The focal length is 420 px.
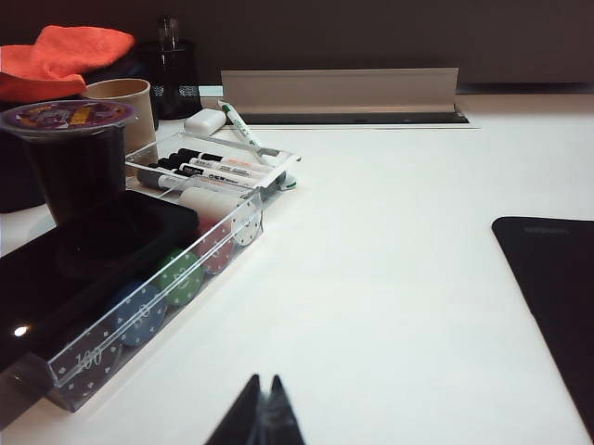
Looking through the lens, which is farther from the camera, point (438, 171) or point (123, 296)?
point (438, 171)

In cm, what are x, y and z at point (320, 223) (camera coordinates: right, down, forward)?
(1.5, 0.0, 39.3)

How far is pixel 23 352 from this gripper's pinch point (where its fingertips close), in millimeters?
179

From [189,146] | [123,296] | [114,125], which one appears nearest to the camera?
[123,296]

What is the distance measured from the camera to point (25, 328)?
0.718 ft

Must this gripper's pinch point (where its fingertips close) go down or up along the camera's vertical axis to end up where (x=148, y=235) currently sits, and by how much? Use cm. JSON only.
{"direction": "up", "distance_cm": 3.0}

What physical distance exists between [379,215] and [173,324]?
21.0cm

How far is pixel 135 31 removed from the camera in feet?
2.177

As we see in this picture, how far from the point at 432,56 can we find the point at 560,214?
1.232 ft

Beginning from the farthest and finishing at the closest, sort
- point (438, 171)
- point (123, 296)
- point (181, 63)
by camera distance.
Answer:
1. point (181, 63)
2. point (438, 171)
3. point (123, 296)

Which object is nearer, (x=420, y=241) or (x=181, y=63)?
(x=420, y=241)

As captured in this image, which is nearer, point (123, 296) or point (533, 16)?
point (123, 296)

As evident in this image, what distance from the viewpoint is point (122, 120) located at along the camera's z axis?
311 mm

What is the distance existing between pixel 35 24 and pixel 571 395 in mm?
826

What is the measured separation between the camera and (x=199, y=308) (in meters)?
0.306

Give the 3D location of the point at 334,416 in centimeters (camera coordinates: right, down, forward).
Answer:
(1.6, 10.7, 23.3)

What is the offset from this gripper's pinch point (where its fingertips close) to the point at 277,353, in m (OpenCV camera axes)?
(-0.009, 0.045, 0.175)

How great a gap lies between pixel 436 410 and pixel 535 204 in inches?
10.22

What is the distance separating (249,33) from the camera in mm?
659

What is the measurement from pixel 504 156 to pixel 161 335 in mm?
425

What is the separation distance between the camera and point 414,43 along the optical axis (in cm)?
65.5

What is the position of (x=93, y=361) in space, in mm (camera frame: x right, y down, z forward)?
(-121, 78, 241)

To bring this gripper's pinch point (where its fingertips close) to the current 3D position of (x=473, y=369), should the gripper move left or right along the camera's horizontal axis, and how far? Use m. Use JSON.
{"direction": "right", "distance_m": 0.111}

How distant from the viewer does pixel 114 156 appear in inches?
12.60

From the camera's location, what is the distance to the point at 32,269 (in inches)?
10.21

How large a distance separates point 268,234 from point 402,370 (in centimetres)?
17.6

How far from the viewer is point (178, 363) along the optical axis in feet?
0.873
